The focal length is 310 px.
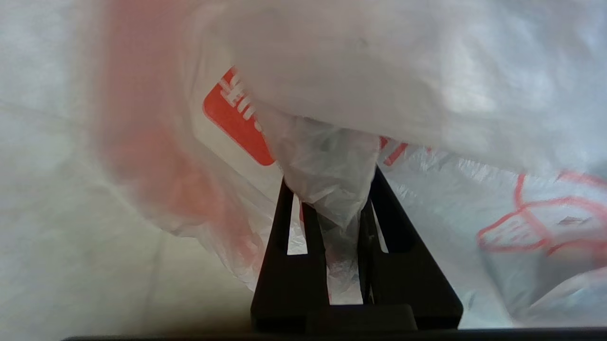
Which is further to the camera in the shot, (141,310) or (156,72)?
(141,310)

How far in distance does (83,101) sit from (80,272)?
251mm

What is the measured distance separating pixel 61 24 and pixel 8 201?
23.1 centimetres

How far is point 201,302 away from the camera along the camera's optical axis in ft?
1.617

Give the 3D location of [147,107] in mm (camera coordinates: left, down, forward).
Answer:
(180, -77, 353)

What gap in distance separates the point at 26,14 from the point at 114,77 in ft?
0.287

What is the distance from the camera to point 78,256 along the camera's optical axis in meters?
0.423

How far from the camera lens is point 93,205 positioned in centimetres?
39.5

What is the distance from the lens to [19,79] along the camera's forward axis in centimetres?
32.1

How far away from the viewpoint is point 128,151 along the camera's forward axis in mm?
372

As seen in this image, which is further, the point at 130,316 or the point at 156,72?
the point at 130,316

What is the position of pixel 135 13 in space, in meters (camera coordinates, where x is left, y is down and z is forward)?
(0.171, -0.163, 0.310)

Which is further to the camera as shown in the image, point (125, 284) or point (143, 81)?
point (125, 284)

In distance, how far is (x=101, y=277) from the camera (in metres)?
0.443

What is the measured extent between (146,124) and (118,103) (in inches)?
1.40

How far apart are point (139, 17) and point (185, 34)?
4.7 centimetres

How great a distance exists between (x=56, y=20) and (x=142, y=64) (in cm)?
8.3

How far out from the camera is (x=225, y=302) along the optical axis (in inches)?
19.71

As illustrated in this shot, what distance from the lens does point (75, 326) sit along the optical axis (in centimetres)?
47.6

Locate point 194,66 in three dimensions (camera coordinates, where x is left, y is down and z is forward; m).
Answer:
(0.116, -0.115, 0.326)

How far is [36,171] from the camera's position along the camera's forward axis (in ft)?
1.196
